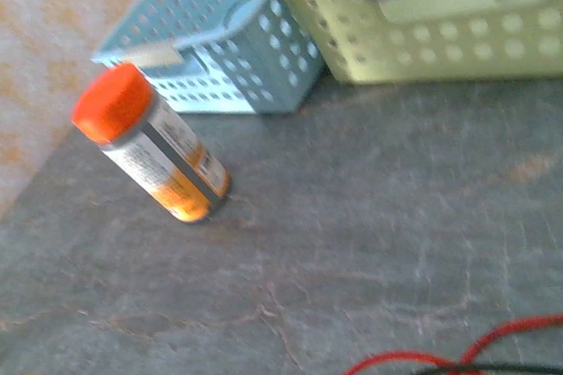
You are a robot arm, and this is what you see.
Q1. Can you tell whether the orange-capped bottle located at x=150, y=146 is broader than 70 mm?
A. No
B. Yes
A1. A

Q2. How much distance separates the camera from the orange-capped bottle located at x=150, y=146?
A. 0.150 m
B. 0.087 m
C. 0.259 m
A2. C

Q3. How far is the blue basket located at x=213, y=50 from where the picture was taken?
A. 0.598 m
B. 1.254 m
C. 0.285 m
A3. C

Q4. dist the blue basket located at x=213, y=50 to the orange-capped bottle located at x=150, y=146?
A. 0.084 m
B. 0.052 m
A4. A

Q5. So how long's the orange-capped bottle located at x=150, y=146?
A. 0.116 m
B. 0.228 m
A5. A

